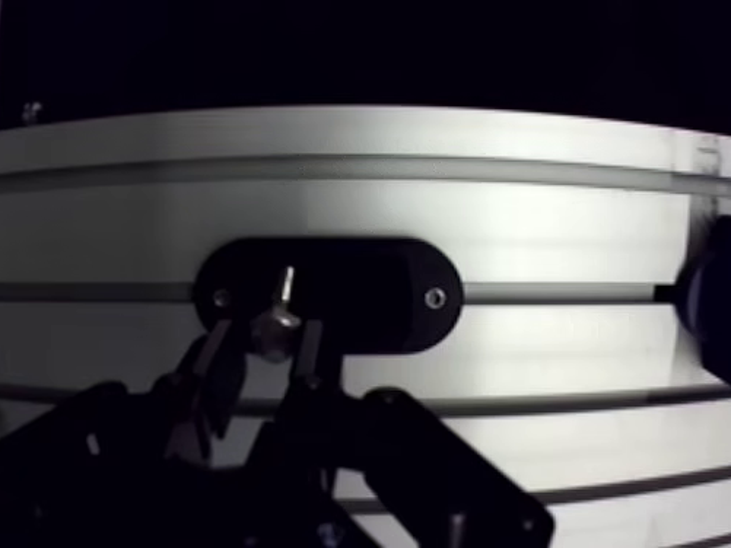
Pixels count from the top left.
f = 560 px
Does the surface at (234, 437) sit beyond the 0.14 m mark from the camera? Write 1 for yes and 0 for no. 1
What distance is the surface at (701, 523) from the camera at? In metres, please. A rough figure will do. Digits only. 0.25
What's the distance to the surface at (485, 350) from the camera position? In metres, please. A rough figure will do. Digits only. 0.23
Estimate how far the surface at (388, 112) lies from the surface at (701, 523) in the physical scene. In metres, please. A rough figure will do. Digits only. 0.27
Estimate how far from the lens the surface at (72, 131) is. In metres, please. A rough figure will do. Digits only. 0.21
What's the length of the vector from the surface at (186, 188) to the surface at (72, 131)? In metres, please. A rough figure will do. Digits only. 0.06
What's the distance between the surface at (234, 437) and the surface at (485, 350)? In metres, please. A rough figure will do. Digits only. 0.11
